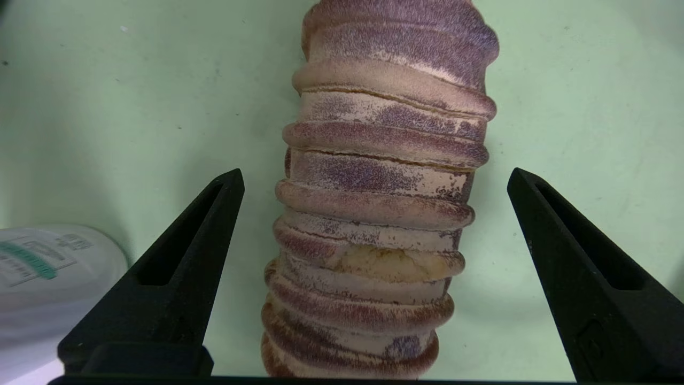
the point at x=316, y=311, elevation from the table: 0.039 m
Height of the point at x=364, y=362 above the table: 0.040 m
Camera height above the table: 0.139 m
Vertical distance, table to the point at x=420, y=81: 0.033 m
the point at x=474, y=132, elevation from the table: 0.028 m
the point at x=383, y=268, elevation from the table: 0.035 m
